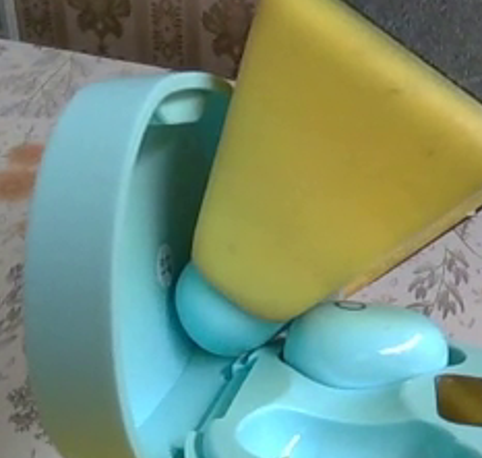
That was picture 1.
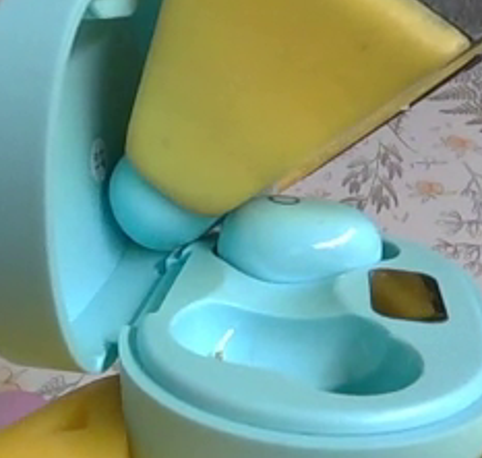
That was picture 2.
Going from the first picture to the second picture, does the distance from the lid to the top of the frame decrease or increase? decrease
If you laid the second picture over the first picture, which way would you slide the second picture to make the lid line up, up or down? down
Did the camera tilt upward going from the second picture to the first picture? yes
